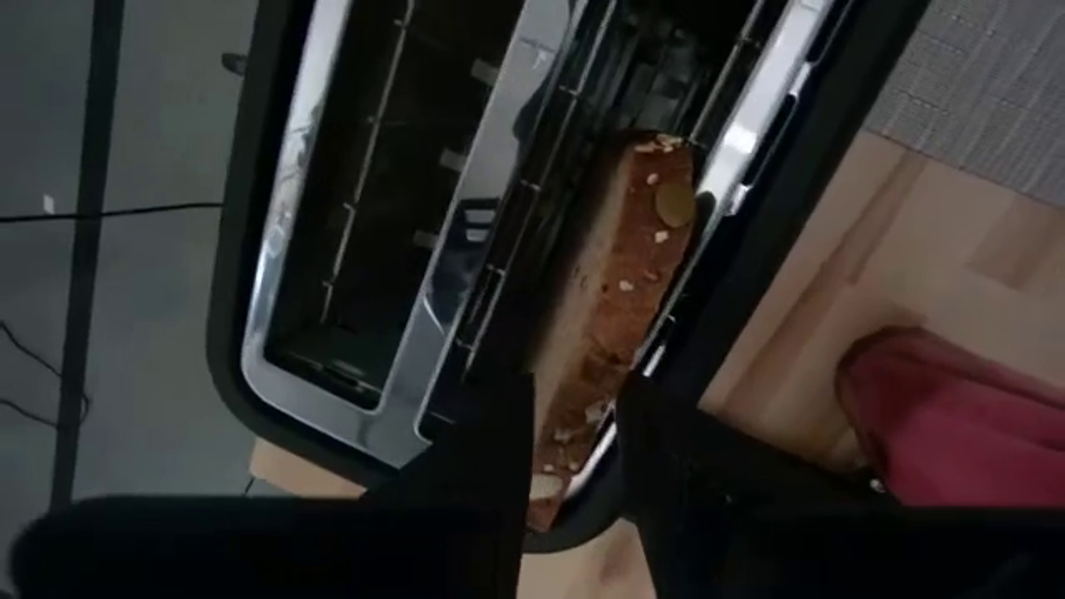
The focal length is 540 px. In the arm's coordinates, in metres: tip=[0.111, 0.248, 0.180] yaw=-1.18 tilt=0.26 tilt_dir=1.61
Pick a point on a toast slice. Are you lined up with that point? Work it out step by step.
Toast slice: at (624, 283)
Spot straight below the gripper: (585, 398)
Error right in the image ~ 0.007 m
Error up in the image ~ 0.025 m
Image right, in the arm's axes = (cos(yaw), sin(yaw)) = (cos(-1.18), sin(-1.18)) = (0.381, -0.925)
Image up, in the arm's axes = (-sin(yaw), cos(yaw)) = (0.925, 0.381)
Move = error right * image right + error up * image up = 0.007 * (0.381, -0.925) + 0.025 * (0.925, 0.381) = (0.026, 0.003) m
New position = tip + move = (0.111, 0.248) + (0.026, 0.003) = (0.137, 0.251) m
Distance to move = sqrt(0.026**2 + 0.003**2) = 0.026 m
Lined up (within 0.02 m)? 0.026 >= 0.02, so no
